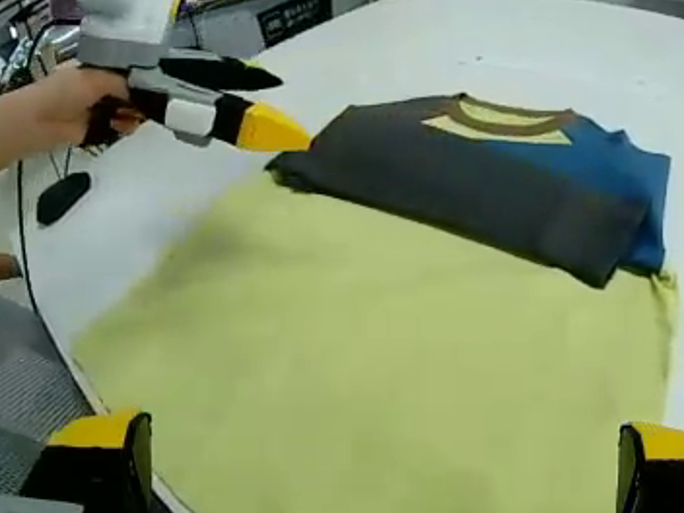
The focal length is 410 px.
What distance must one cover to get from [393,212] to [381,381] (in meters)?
0.137

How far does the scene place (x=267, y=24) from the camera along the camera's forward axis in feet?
6.567

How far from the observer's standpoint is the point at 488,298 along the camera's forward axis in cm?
22.6

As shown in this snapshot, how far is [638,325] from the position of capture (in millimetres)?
183

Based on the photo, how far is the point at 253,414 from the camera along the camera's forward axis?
0.682 feet

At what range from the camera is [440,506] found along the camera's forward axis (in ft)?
0.499

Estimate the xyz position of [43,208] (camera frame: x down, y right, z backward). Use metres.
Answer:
(-0.059, -0.411, -0.452)

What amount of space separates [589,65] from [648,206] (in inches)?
13.23

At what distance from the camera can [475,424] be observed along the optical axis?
176 mm

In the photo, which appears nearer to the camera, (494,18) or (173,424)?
(173,424)

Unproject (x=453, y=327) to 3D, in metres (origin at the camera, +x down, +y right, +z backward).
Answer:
(0.040, 0.061, -0.218)

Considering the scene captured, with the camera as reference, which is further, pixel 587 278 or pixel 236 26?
pixel 236 26

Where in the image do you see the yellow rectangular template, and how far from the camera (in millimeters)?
(391, 393), 199 millimeters

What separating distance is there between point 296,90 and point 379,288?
39.6 centimetres

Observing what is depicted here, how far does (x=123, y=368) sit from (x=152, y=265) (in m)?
0.103

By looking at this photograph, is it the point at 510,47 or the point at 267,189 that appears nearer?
the point at 267,189

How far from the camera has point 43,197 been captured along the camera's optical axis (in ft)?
1.517

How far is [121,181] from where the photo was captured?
473mm
